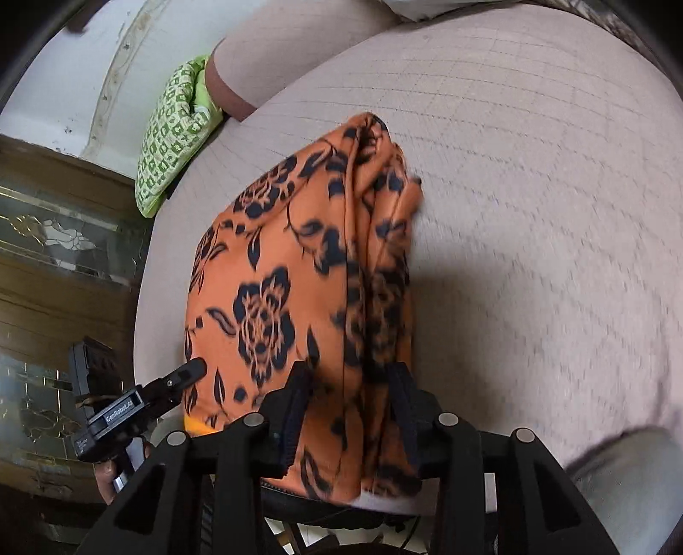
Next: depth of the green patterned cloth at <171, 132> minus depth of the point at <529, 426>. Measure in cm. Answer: 38.6
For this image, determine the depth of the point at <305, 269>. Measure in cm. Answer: 14.5
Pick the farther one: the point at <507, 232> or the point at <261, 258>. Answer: point at <261, 258>
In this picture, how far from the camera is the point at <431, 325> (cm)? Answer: 15.4
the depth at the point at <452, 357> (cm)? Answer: 14.1
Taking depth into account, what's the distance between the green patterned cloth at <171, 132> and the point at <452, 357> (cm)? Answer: 80.2
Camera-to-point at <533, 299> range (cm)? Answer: 11.8
